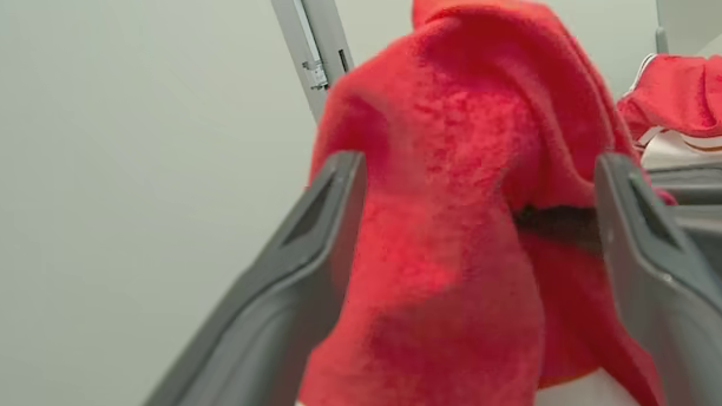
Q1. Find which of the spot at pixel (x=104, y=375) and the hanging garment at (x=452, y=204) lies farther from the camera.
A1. the spot at pixel (x=104, y=375)

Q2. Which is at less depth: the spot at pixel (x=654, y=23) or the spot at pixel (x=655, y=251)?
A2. the spot at pixel (x=655, y=251)

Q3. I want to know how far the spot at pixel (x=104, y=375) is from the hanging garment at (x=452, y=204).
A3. about 23.9 in

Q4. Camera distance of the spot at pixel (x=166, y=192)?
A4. about 25.4 in

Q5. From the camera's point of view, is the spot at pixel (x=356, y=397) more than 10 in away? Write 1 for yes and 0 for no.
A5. 0

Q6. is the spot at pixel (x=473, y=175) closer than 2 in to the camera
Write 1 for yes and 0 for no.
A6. 0

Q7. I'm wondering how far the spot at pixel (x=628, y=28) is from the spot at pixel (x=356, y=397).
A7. about 51.6 in

